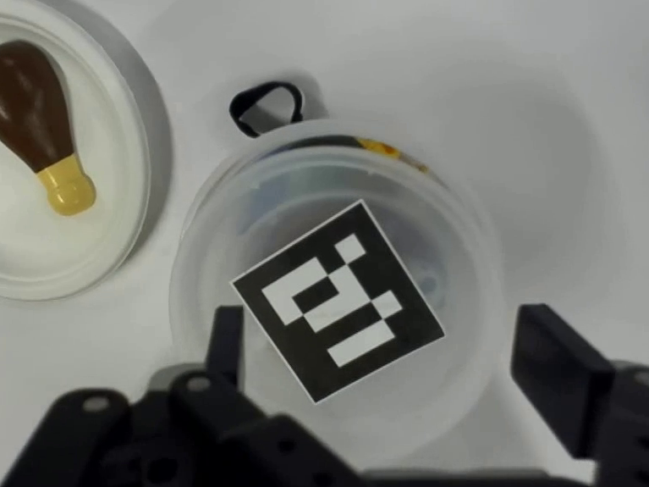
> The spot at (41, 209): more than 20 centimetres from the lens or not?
yep
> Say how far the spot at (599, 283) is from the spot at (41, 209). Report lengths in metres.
approx. 0.275 metres
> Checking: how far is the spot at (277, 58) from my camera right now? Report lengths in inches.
approx. 11.0 inches
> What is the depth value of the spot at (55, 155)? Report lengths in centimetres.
approx. 29.7 centimetres
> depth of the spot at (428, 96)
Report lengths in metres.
approx. 0.278 metres
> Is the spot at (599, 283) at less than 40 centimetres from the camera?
yep
